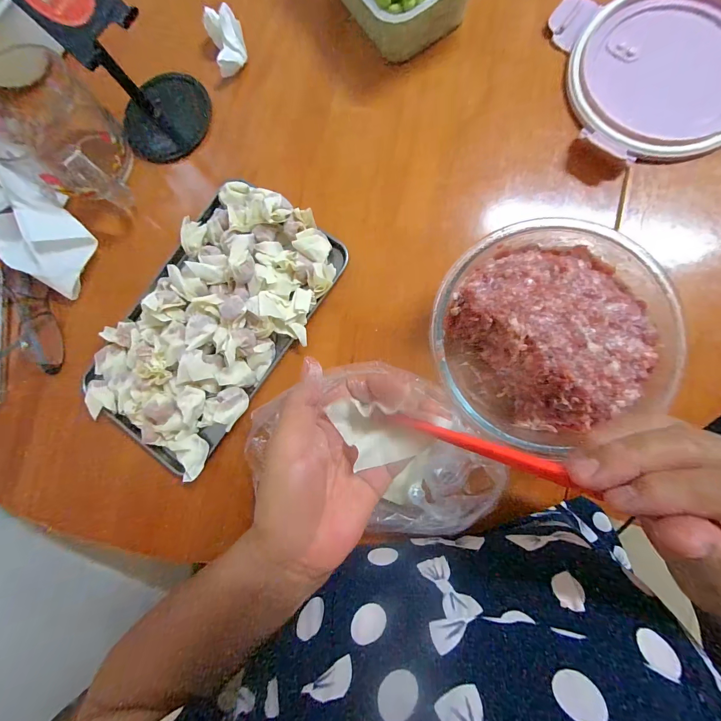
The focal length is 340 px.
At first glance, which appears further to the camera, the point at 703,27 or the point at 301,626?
the point at 703,27

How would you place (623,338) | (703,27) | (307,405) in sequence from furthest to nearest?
1. (703,27)
2. (623,338)
3. (307,405)

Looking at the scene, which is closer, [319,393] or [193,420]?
[319,393]

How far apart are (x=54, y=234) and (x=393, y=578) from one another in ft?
1.41

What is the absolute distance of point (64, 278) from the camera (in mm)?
338

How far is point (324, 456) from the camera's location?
209 mm

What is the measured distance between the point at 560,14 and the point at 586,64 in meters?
0.06

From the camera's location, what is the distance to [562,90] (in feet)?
1.04

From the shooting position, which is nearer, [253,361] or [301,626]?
[301,626]

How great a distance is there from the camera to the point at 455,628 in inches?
8.09

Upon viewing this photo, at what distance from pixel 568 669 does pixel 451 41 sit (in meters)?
0.50

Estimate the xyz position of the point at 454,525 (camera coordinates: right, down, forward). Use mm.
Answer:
(75, 132, 268)

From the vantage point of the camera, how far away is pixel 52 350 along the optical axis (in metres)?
0.36

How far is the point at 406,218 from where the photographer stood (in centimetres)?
31.5

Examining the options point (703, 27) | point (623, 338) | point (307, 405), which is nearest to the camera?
point (307, 405)

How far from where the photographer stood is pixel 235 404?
29.8cm

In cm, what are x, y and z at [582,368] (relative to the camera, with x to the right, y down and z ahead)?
(15.6, 0.6, 23.6)

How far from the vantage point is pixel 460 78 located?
321 millimetres

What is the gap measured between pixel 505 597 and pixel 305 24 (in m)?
0.54

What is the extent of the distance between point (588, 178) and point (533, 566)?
1.106 feet

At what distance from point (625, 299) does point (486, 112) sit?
21.0cm

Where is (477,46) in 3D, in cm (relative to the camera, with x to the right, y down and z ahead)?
(11.2, -30.0, 32.1)

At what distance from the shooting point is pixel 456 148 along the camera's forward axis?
1.022 ft
